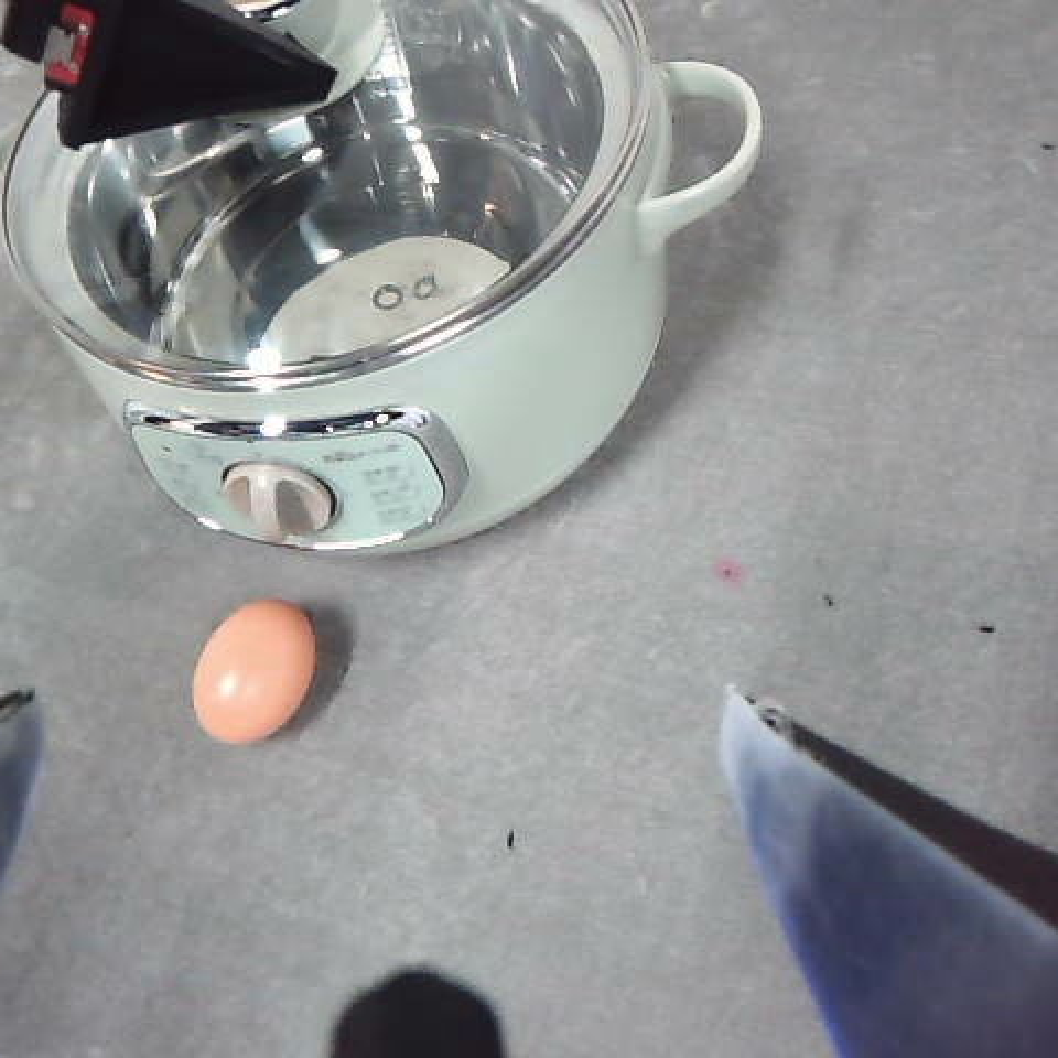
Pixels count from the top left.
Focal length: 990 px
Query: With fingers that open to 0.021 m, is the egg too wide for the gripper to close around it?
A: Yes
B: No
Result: A
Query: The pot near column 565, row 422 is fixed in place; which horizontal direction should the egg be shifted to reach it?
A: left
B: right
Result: B
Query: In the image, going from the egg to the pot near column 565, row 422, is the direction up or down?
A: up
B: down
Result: A
